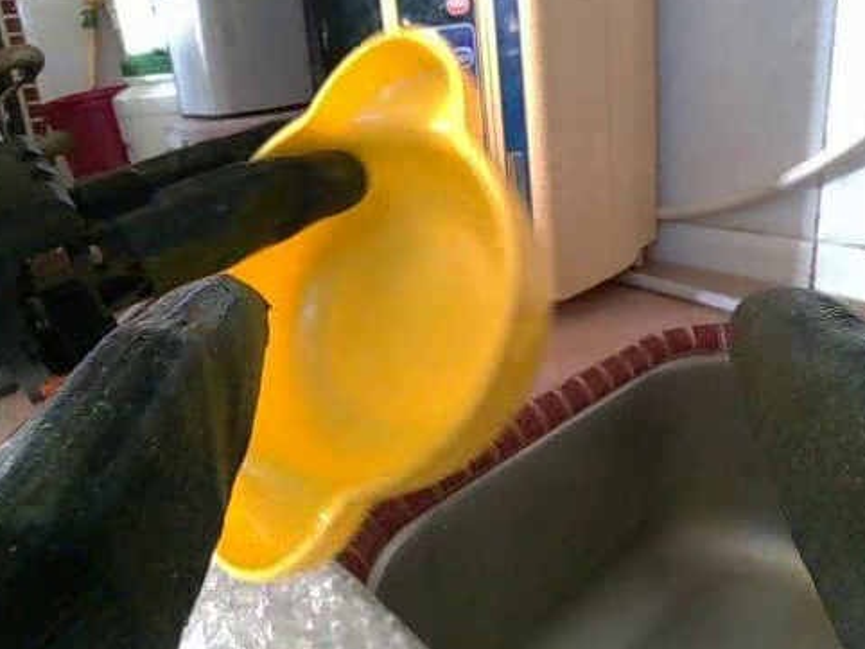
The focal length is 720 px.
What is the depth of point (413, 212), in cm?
23.0
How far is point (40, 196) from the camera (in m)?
0.170
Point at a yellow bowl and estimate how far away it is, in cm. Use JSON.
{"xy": [408, 312], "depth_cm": 22.6}
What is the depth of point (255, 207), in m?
0.199
